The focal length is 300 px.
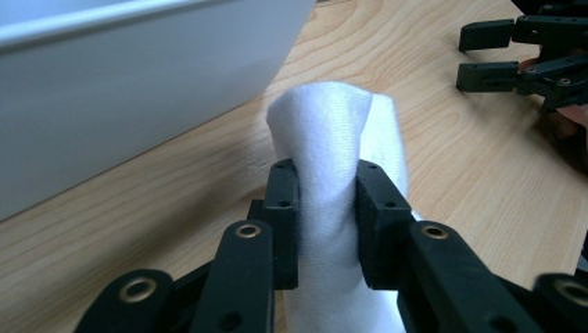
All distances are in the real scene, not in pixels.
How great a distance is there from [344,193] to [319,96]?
0.032 m

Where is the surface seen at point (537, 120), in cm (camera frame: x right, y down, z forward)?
(28.6, -5.5, 35.2)

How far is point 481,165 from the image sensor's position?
0.924 feet

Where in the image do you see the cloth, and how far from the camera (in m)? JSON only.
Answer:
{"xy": [333, 139], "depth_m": 0.094}

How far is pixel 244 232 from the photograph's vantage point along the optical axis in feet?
0.235

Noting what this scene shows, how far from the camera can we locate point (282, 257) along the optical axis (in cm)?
7.8

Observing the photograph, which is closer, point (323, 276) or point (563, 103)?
point (323, 276)

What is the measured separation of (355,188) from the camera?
0.093 metres

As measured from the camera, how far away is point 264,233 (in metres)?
0.069

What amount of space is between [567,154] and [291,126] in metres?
0.400

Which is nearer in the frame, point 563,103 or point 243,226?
point 243,226

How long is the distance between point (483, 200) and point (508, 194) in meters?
0.037

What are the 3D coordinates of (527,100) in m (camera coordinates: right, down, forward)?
(0.284, -0.080, 0.363)

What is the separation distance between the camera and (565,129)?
0.319 meters

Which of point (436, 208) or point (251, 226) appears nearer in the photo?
point (251, 226)

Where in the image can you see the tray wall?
(104, 104)

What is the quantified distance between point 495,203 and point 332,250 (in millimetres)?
245

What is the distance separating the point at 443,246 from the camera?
6.5 cm

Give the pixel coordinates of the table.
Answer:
(172, 208)

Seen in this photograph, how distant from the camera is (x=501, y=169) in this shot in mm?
290
